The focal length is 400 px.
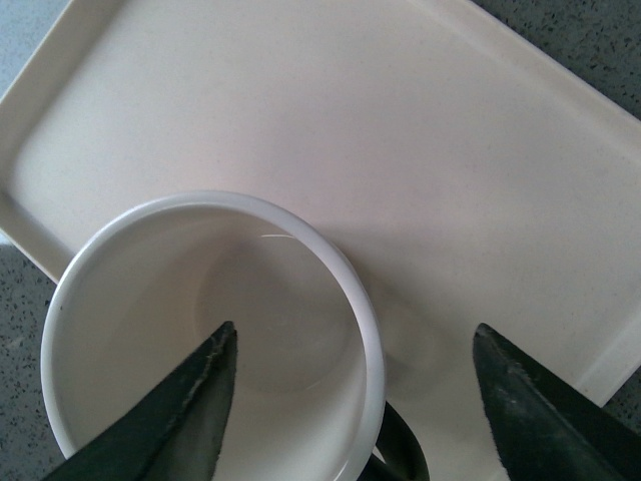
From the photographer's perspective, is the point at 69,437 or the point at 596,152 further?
the point at 596,152

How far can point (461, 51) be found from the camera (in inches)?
7.14

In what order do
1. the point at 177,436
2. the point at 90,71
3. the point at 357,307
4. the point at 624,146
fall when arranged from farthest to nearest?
the point at 90,71
the point at 624,146
the point at 357,307
the point at 177,436

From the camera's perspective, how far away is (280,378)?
18.7cm

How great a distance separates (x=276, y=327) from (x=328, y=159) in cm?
8.2

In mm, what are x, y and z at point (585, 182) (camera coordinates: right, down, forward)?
(117, -27, 174)

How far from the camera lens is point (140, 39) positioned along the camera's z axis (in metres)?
0.20

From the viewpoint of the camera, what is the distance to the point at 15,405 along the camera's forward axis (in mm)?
205

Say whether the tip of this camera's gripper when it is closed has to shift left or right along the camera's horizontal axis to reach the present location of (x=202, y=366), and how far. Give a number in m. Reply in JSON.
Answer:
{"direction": "left", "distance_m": 0.032}

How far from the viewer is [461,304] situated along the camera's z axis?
0.589 ft

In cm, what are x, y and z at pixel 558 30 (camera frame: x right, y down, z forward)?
(10.7, -9.6, 17.7)

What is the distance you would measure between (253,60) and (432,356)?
16.3cm

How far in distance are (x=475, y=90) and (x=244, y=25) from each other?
0.374ft

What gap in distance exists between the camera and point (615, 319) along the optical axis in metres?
0.17

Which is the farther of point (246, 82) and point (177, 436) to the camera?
point (246, 82)

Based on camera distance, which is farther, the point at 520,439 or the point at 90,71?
the point at 90,71

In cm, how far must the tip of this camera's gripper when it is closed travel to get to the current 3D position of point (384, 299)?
8.6

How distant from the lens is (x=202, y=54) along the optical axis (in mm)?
195

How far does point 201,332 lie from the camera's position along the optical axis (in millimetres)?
189

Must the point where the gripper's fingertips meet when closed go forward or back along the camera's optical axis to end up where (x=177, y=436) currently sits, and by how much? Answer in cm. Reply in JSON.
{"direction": "back", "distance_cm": 3.1}

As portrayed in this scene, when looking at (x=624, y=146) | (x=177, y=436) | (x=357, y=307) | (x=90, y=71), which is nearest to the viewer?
(x=177, y=436)

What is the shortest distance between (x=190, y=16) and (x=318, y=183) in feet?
0.35

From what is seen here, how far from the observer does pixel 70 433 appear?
0.11 m

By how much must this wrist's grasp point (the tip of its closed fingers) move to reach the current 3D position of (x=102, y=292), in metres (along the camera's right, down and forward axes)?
(-0.073, -0.008, 0.018)

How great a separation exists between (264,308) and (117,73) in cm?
13.9

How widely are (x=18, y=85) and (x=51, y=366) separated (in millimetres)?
162

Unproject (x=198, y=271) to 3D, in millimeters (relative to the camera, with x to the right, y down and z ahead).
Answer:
(-57, 12, 185)
